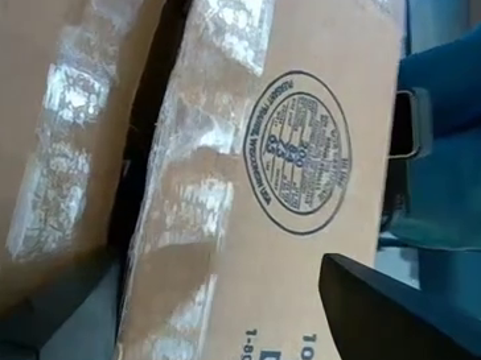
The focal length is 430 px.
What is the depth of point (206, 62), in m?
0.119
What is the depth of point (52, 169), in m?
0.098
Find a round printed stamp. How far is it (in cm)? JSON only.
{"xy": [299, 161], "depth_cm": 14.5}
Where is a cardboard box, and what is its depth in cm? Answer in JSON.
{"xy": [266, 177], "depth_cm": 13.4}
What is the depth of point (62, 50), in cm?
10.0
